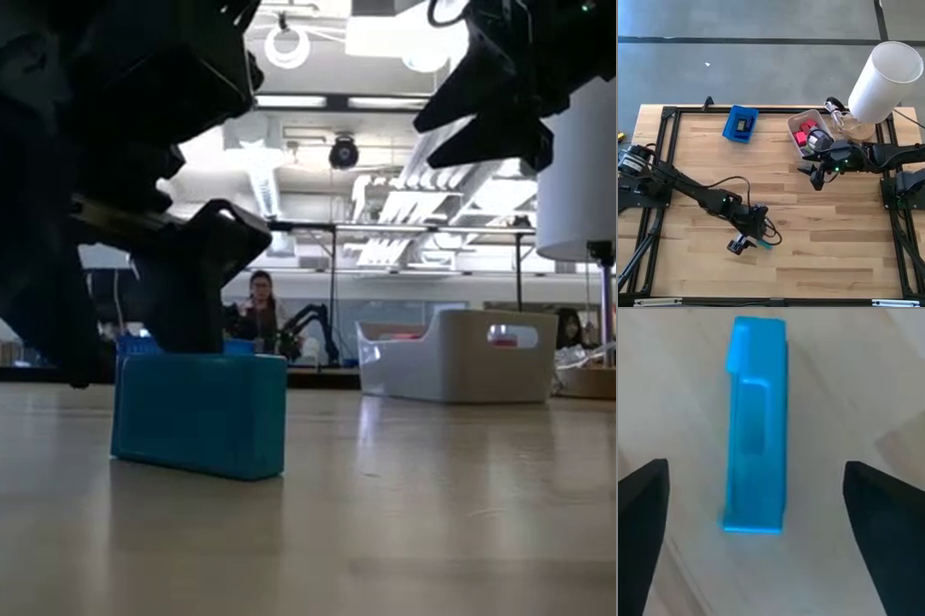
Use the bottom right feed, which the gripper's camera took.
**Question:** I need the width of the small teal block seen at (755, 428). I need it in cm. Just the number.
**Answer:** 1.6

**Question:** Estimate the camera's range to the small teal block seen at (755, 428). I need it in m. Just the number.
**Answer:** 0.103

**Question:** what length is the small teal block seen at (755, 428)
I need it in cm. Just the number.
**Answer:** 6.1

